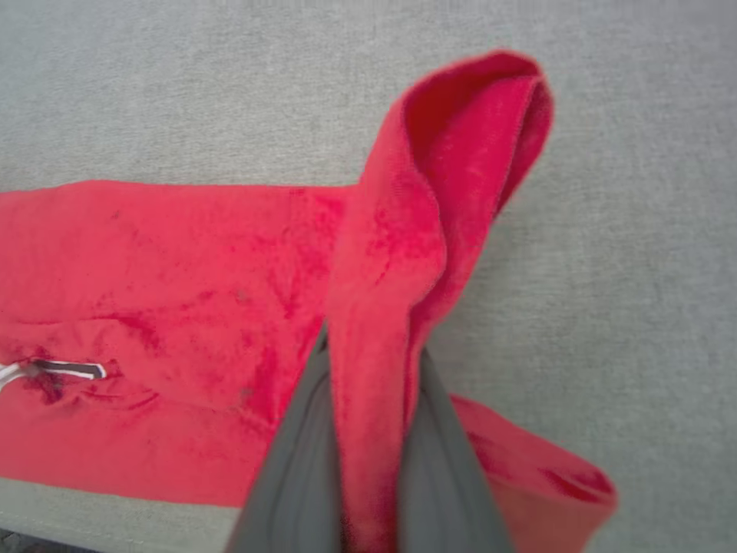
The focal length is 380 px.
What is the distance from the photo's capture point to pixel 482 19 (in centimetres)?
18.7

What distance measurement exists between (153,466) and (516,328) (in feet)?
0.536

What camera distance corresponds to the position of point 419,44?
7.42 inches

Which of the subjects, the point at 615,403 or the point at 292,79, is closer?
the point at 615,403

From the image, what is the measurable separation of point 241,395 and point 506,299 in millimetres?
115

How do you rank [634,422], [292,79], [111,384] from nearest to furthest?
[634,422] < [111,384] < [292,79]

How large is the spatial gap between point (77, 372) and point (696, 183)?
281mm

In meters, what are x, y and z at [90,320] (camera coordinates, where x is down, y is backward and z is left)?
(0.020, -0.169, 0.128)

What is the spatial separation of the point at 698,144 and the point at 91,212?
27.8 centimetres

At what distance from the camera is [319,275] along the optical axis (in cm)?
15.3

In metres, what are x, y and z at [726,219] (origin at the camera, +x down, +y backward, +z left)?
(-0.023, -0.146, -0.143)

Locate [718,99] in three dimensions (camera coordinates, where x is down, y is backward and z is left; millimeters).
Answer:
(-77, -158, -152)

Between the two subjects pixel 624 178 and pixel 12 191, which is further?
pixel 12 191

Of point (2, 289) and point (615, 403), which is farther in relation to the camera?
point (2, 289)

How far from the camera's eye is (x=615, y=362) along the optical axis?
5.72 inches

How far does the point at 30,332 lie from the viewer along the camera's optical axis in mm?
173

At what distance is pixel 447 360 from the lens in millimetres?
156

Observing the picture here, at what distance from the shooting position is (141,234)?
0.561 ft

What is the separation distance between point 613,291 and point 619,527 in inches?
3.48

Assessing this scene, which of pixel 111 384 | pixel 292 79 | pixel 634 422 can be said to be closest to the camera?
pixel 634 422

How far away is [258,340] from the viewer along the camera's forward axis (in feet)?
0.510

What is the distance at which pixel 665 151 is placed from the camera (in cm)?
15.6

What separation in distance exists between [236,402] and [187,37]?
0.220 m
